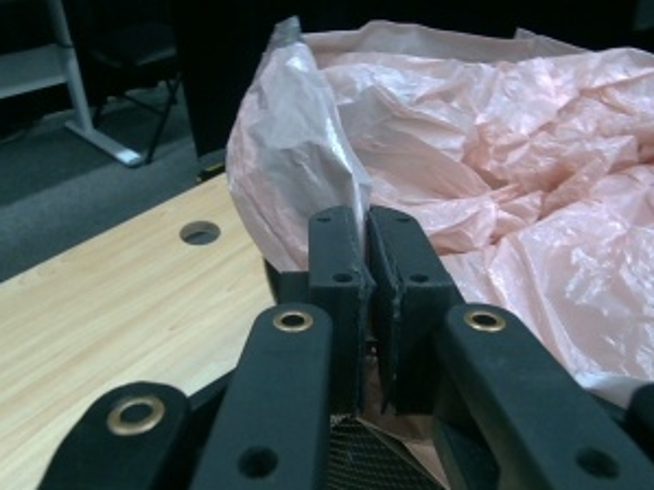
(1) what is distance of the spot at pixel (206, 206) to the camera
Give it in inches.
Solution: I'd estimate 24.9 in.
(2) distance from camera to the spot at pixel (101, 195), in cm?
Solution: 174.4 cm or so.
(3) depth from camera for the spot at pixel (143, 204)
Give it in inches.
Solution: 67.7 in or so.
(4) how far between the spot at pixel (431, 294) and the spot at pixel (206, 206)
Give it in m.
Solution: Close to 0.582 m.
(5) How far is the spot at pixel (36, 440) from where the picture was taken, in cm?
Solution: Estimated at 37.0 cm.
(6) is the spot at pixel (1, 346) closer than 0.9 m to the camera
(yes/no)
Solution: yes
